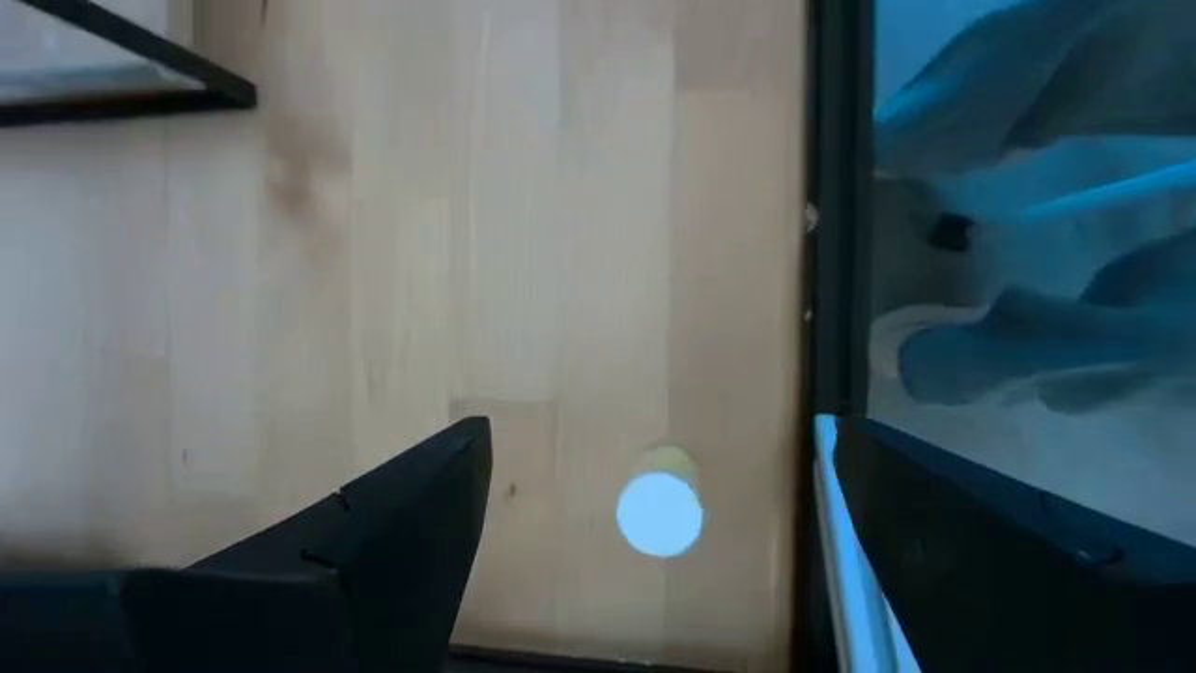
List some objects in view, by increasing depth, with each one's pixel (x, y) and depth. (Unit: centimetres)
black metal frame: [841, 32], 23.3 cm
black metal frame: [223, 88], 25.6 cm

